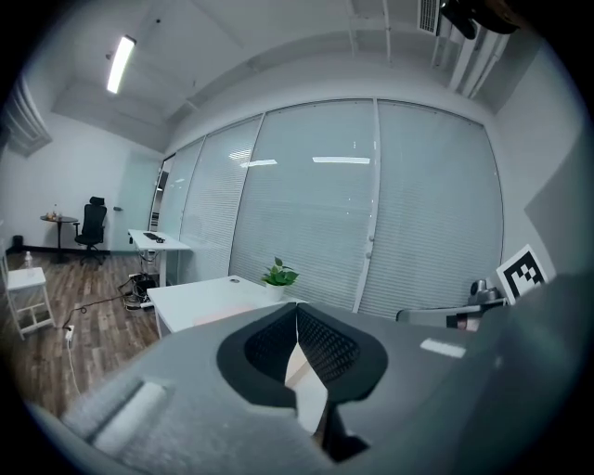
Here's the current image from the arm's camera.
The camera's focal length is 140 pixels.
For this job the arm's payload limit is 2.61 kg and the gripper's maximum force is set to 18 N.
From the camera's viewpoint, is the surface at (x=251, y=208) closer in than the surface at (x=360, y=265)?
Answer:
no
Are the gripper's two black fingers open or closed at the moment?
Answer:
The fingers look partly open, with a gap between them, though their far tips come close together.
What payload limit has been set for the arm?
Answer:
2.61 kg
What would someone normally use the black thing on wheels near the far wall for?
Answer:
It's an office chair, used for sitting at a desk or table.
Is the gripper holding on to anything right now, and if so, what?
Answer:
Nothing that I can see
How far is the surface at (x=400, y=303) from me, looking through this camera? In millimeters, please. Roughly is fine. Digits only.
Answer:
726
